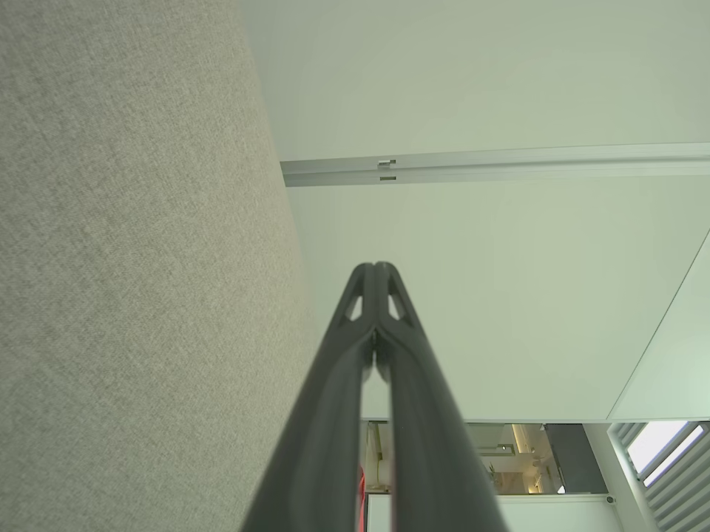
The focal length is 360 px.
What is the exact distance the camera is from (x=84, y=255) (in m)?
0.16

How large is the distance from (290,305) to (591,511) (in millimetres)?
4058

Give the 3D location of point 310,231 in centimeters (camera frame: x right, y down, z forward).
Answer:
(-10.7, -8.5, 88.4)

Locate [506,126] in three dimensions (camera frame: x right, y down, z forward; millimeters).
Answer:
(295, -270, 678)

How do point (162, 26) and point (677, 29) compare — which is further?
point (677, 29)

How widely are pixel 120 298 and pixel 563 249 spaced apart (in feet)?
2.98

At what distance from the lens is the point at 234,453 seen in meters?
0.30

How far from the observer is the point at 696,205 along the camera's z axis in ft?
2.44

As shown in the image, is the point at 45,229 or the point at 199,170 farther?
the point at 199,170

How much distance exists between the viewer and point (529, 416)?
1.27 meters

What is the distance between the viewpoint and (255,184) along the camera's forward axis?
342 millimetres

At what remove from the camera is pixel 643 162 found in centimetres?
68.0

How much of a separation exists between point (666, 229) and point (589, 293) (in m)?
0.23

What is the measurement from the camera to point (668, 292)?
89.7cm

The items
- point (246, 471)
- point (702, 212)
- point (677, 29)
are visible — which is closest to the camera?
point (246, 471)

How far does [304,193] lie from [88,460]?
0.70 meters

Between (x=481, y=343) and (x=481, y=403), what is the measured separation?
1.067 feet

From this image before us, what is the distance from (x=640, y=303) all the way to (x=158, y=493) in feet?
3.71

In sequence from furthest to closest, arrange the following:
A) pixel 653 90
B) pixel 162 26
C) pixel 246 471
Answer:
pixel 653 90
pixel 246 471
pixel 162 26

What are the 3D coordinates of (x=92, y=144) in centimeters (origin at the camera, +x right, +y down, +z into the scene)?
(-12.0, -5.6, 16.3)

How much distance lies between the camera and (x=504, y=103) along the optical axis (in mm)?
650

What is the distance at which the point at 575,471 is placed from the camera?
9.963 ft

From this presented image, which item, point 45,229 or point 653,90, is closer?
point 45,229
